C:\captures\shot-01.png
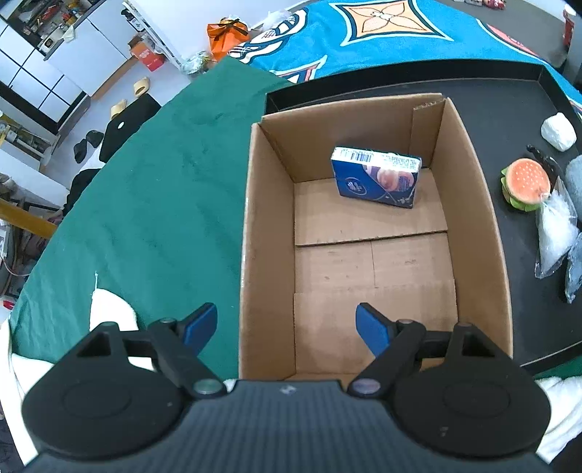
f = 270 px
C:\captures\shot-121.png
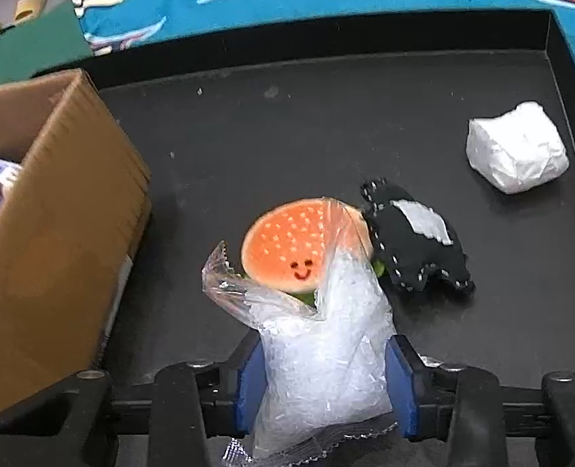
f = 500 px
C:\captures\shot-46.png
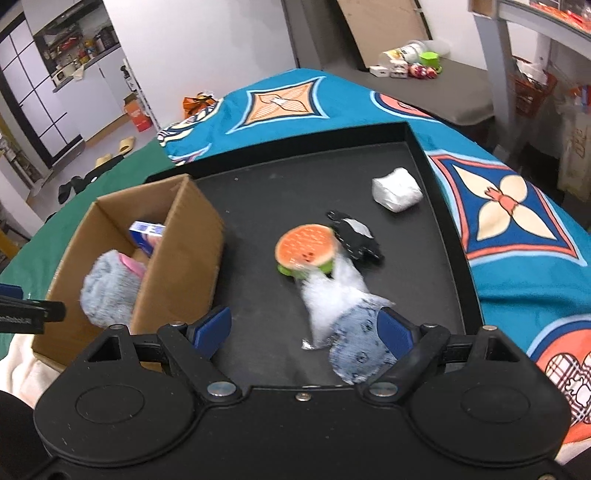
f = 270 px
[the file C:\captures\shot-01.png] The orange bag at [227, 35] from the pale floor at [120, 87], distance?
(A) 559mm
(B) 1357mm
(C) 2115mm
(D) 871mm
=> B
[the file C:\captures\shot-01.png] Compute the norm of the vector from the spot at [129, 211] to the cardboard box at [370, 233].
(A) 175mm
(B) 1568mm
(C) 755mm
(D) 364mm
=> D
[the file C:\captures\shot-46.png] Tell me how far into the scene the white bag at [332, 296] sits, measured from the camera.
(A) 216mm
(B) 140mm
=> A
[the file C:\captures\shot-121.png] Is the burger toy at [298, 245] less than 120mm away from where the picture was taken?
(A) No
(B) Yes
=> A
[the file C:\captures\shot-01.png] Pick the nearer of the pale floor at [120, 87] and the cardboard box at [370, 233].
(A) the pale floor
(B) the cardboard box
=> B
